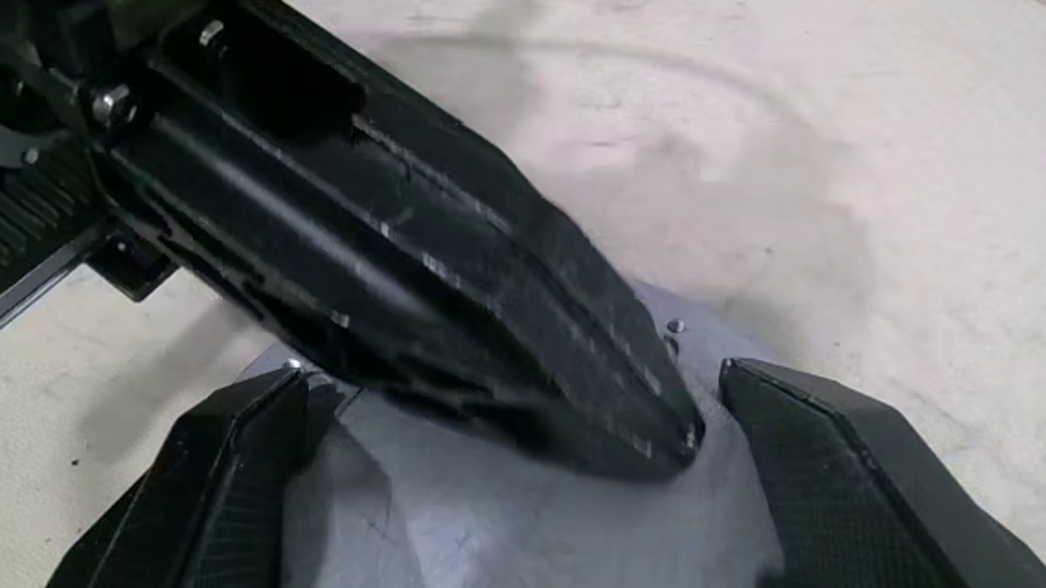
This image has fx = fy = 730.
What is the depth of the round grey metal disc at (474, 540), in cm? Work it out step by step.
Actual span ~ 5.8 cm
Edges: (285, 556), (769, 516)
Span in the image = sqrt((769 - 285)**2 + (556 - 516)**2) = 486 px
Distance = focal length * actual span / span in the image = 730 * 5.8 / 486 = 8.7 cm
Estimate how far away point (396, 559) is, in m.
0.085
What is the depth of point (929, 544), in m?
0.061
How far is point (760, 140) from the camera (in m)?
0.185
